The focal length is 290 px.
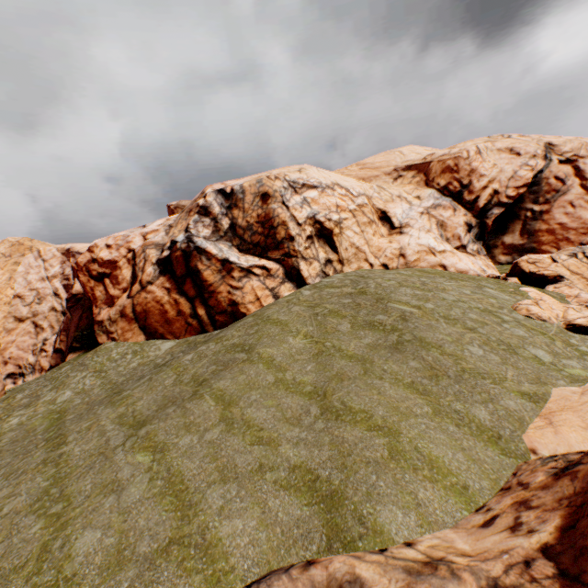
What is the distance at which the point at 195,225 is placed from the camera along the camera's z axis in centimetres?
2758

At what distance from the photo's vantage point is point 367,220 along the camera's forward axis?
29438 millimetres

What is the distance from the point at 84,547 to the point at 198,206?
2583 cm

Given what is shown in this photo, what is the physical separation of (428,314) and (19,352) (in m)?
67.2

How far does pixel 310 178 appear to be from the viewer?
2858cm

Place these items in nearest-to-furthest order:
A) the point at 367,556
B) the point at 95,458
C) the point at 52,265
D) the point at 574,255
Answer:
the point at 367,556 → the point at 95,458 → the point at 574,255 → the point at 52,265

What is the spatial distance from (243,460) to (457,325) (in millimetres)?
13128

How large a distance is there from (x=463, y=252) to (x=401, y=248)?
823 centimetres

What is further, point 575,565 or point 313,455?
point 313,455

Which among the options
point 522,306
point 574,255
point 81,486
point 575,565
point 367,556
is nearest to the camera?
point 575,565

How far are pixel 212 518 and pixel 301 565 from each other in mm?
2917

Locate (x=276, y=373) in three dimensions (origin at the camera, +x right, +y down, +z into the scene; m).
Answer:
(-0.89, 3.96, 14.66)

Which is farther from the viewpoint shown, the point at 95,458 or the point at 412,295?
the point at 412,295

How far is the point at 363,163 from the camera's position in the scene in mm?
47406

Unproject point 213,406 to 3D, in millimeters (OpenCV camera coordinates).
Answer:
(-3587, 5021, 13117)

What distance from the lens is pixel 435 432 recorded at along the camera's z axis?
10.2 meters

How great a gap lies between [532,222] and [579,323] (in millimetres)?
23714

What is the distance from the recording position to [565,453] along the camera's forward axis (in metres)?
8.83

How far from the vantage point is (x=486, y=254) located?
111ft

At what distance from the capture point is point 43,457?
13422 millimetres

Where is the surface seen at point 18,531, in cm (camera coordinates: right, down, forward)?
(-885, 764, 946)

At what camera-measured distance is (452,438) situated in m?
10.0

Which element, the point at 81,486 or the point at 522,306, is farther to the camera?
the point at 522,306
